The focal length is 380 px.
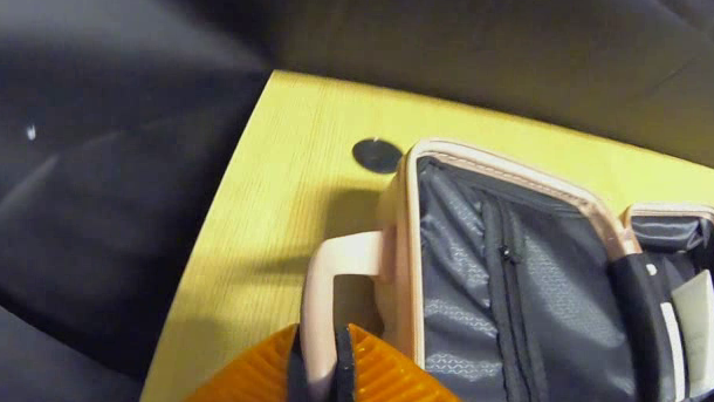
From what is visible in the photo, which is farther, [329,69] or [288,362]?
[329,69]

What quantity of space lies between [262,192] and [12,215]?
0.278 meters

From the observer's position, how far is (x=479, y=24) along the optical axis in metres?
0.318

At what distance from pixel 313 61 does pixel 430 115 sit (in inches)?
6.21

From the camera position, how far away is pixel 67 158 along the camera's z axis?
31.6 cm

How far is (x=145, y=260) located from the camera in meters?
0.319

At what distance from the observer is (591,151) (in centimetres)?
48.2

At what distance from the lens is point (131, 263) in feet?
1.031

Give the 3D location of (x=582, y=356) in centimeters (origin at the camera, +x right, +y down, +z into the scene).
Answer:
(16.7, 13.6, 22.1)

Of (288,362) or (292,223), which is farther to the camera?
(292,223)

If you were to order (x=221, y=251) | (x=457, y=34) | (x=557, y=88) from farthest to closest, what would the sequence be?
(x=557, y=88)
(x=457, y=34)
(x=221, y=251)

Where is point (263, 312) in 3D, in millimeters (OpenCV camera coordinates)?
(-66, 93, 259)

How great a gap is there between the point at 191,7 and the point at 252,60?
0.355ft

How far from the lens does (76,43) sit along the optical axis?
9.57 inches

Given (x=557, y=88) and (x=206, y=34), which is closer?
(x=206, y=34)

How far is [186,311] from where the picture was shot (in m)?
0.246

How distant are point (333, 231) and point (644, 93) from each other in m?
0.443

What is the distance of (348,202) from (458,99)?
0.748 feet

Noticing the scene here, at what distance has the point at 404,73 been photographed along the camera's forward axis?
406 mm

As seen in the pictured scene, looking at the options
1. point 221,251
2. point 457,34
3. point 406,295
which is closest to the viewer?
point 406,295

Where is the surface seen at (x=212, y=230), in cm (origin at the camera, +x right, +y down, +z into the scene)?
(-11.7, 2.9, 29.4)

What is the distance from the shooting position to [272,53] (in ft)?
1.256

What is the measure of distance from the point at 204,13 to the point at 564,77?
0.405m
